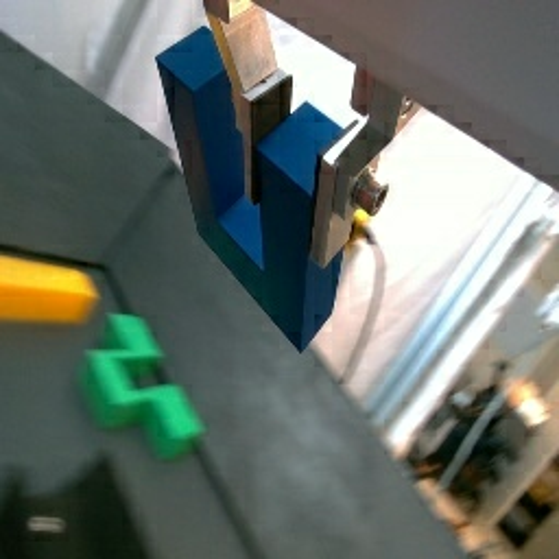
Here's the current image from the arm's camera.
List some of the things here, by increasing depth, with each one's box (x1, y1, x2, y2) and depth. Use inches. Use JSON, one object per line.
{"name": "yellow block", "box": [0, 255, 98, 323], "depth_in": 14.7}
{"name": "green plastic block", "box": [81, 314, 205, 459], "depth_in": 16.9}

